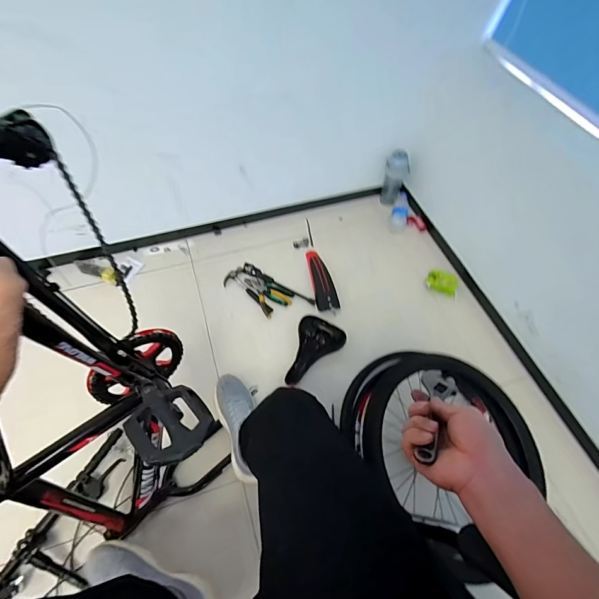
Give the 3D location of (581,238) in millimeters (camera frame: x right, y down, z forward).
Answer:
(698, -150, 904)

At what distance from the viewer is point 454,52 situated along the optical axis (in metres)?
1.12

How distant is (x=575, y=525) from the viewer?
3.052 ft

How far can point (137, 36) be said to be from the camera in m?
1.05

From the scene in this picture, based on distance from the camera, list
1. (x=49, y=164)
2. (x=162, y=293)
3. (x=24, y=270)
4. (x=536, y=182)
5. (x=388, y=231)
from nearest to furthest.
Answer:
(x=49, y=164), (x=24, y=270), (x=536, y=182), (x=162, y=293), (x=388, y=231)

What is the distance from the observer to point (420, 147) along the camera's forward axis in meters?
1.30

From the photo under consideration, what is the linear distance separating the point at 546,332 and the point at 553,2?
0.84 m

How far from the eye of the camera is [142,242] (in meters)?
1.43

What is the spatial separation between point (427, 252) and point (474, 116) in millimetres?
491

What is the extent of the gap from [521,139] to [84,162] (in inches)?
48.85

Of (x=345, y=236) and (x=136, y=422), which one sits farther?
(x=345, y=236)

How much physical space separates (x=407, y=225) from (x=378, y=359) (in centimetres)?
61.5

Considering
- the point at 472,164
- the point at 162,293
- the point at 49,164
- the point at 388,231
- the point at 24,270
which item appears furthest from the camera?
the point at 388,231

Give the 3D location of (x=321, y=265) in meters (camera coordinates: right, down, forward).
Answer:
(0.081, -0.121, 1.321)

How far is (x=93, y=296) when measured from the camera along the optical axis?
1292mm

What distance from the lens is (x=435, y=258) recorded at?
140.7cm

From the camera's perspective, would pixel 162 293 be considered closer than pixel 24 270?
No

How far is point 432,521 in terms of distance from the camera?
0.49m

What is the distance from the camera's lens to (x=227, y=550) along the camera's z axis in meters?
0.84

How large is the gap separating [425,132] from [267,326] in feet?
2.79

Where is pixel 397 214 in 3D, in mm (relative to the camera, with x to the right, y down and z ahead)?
(391, -337, 1464)

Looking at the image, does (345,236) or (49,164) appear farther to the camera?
(345,236)

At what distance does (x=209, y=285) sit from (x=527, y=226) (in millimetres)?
1023
